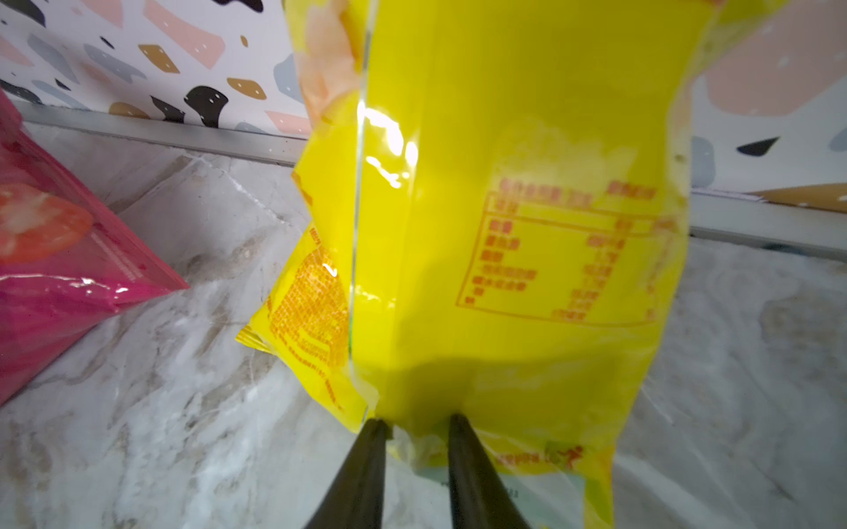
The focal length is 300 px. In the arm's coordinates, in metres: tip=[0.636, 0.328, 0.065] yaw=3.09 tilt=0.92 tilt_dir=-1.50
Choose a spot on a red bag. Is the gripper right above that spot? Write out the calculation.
Red bag: at (77, 269)
Spot straight below the gripper: (433, 427)
Offset right in the picture: about -0.154 m
Offset up in the picture: about 0.058 m
Picture right, in the arm's axes = (cos(yaw), sin(yaw)) = (cos(3.09), sin(3.09)) = (-0.999, 0.052)
Picture up, in the arm's axes = (-sin(yaw), cos(yaw)) = (-0.052, -0.999)
Move = offset right * picture right + offset up * picture up = -0.154 * (-0.999, 0.052) + 0.058 * (-0.052, -0.999) = (0.151, -0.066) m
New position = tip + move = (0.636, 0.328) + (0.151, -0.066) = (0.787, 0.262) m
Length of the move = sqrt(0.151^2 + (-0.066)^2) = 0.165 m
Lined up (within 0.02 m)? 0.165 >= 0.02, so no
